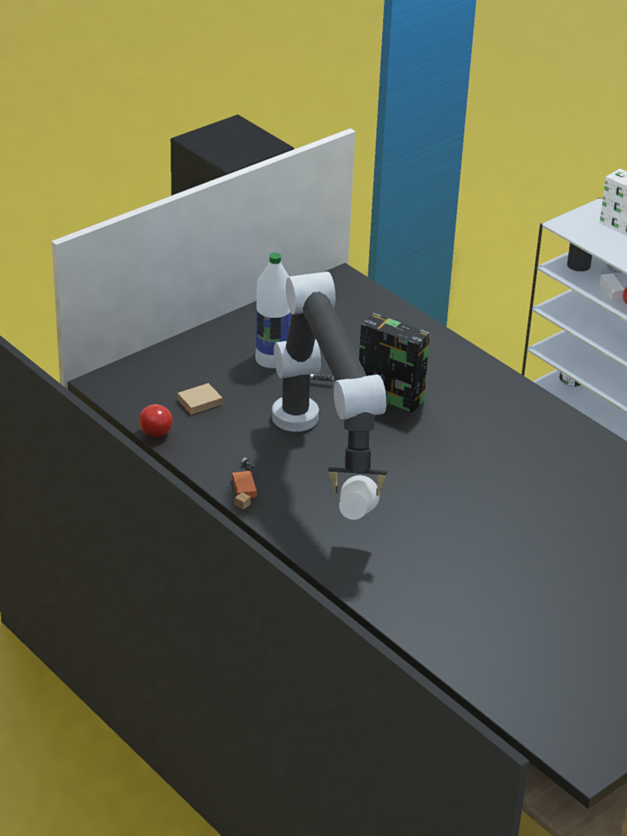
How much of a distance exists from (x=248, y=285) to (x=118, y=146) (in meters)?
2.358

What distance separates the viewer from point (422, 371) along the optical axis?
4600 mm

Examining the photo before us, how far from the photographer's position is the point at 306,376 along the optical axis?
4.496m

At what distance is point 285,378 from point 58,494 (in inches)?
24.09

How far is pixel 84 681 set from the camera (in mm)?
4710

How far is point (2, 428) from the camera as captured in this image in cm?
452.1

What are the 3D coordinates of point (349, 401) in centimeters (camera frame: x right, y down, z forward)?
(7.7, -3.6, 404.8)

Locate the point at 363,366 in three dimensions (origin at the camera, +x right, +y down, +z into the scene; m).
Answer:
(0.125, -0.130, 4.645)

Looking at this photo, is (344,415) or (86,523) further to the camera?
(86,523)

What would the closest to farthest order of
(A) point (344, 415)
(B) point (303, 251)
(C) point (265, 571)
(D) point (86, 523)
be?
(C) point (265, 571), (A) point (344, 415), (D) point (86, 523), (B) point (303, 251)

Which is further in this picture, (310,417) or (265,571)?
(310,417)

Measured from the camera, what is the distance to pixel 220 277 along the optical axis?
4.887 meters

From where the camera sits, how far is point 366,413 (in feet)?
13.371

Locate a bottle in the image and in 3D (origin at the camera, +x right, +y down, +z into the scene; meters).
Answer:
(271,311), at (-0.106, -0.268, 4.671)

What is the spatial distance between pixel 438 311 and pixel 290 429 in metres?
1.698

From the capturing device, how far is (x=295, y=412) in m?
4.549

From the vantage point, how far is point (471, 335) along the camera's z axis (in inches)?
243.57

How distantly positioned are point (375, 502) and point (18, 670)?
1.233 meters

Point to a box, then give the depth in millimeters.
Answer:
(244, 483), 4354 millimeters
